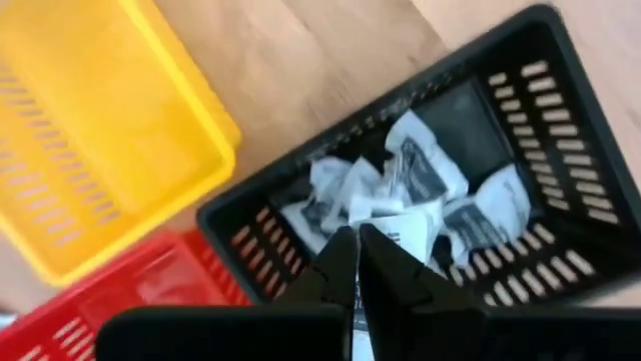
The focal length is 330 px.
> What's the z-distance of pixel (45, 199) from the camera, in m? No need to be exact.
0.16 meters
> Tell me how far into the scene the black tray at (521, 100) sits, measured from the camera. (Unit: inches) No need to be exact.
5 inches
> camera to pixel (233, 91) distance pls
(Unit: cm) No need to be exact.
17 centimeters
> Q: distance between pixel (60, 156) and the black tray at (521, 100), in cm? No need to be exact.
23 centimeters
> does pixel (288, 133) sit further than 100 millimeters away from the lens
yep
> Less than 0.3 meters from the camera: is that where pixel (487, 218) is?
yep
